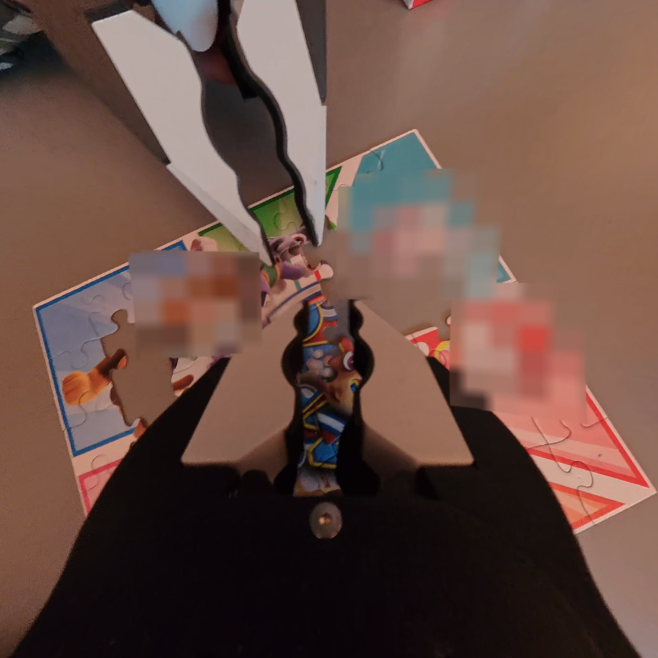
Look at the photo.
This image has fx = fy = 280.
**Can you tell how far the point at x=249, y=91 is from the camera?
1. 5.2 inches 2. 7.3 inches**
1. 5.2 inches

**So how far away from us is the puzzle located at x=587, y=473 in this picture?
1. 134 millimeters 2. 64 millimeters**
1. 134 millimeters

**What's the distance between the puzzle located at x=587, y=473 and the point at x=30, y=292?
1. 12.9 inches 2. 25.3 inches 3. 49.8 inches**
1. 12.9 inches

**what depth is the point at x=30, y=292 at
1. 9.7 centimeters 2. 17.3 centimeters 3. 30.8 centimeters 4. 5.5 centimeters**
2. 17.3 centimeters

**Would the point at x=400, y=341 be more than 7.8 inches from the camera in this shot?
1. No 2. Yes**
1. No

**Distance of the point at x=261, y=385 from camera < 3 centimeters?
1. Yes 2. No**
2. No

